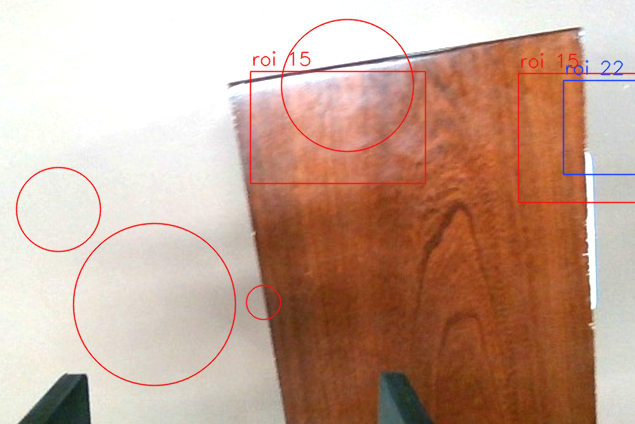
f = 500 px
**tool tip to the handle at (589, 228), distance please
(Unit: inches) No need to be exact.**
13 inches.

